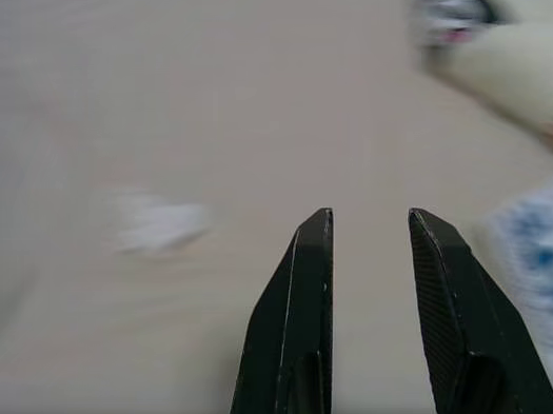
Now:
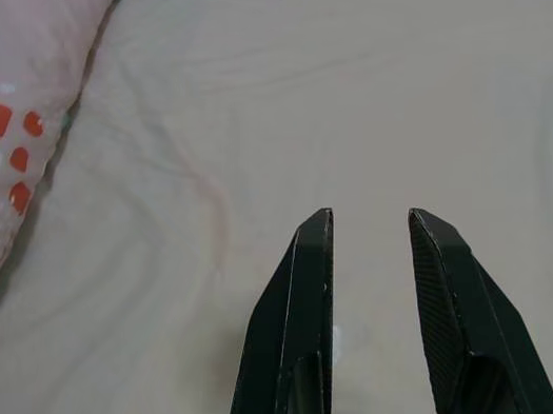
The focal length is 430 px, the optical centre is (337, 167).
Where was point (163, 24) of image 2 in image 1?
out of view
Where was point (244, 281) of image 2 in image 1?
[108, 181]
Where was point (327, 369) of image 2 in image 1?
on the gripper
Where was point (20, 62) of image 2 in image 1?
out of view
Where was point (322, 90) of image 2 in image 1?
[170, 15]
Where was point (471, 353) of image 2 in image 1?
on the gripper
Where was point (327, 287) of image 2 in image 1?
on the gripper
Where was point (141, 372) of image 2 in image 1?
[17, 268]
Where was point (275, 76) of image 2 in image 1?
[122, 10]
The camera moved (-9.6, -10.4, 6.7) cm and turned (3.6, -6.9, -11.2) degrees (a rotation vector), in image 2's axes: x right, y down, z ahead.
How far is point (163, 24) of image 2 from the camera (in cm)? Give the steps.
In image 1: out of view, so can't triangulate
Depth by eye ~ 60.1 cm
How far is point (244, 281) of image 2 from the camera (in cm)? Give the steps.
In image 1: (108, 181)
Lens distortion: small
Corrected for the turn = (108, 181) rotated by (-3.6, 6.9, 11.2) degrees = (169, 169)
Shift in y = 169 - 281 = -112 px
Pixels from centre = 169 - 167 = 2 px
Depth = (focal length * move down - pixels from centre * move ahead) / shift = (430 * (-10.4) - 2 * 6.7) / (-112) = (-4472 - 13.4) / (-112) = -4485.4 / (-112) = 40.0 cm
